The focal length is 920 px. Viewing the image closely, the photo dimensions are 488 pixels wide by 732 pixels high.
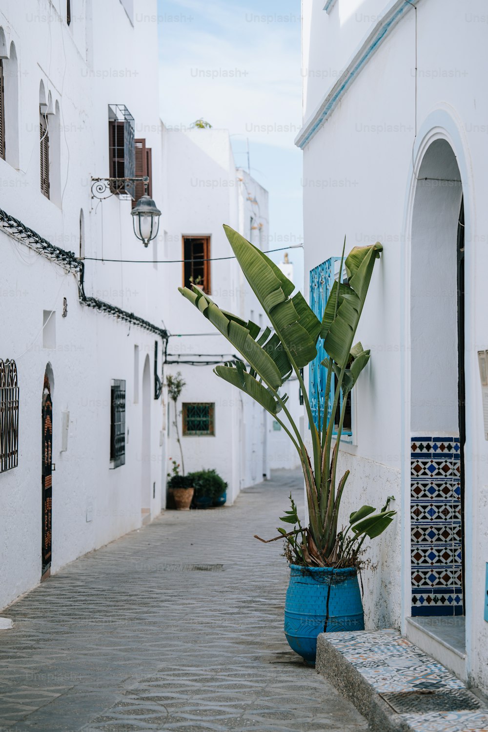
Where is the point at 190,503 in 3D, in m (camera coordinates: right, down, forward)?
(-1.20, 3.09, 20.70)

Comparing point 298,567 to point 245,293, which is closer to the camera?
point 298,567

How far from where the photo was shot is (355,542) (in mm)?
7152

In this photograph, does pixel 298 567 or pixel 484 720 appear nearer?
pixel 484 720

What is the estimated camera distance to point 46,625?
7695 millimetres

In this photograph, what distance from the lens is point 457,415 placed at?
5738 mm

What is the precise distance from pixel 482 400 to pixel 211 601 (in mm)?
5110

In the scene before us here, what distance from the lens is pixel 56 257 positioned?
10352mm

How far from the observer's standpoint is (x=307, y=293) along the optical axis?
9.66 meters

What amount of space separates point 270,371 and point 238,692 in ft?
6.82

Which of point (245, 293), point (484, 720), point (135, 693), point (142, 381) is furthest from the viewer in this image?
point (245, 293)

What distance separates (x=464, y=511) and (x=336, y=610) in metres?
1.07

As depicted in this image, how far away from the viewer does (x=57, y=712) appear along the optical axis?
16.5 ft

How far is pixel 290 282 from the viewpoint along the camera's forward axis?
247 inches

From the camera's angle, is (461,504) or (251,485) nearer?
(461,504)

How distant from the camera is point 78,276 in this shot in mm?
11805

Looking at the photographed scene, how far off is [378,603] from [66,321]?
608 cm

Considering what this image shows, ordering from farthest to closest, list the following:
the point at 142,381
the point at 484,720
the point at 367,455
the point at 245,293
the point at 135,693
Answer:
1. the point at 245,293
2. the point at 142,381
3. the point at 367,455
4. the point at 135,693
5. the point at 484,720

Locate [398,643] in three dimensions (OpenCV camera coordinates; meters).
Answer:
(0.93, 1.66, 5.54)

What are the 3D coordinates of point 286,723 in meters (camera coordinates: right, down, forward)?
(0.22, 1.83, 4.73)

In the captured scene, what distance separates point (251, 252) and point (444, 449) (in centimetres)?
180

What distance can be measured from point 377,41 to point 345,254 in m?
1.88

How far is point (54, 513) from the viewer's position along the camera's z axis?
10.6 m
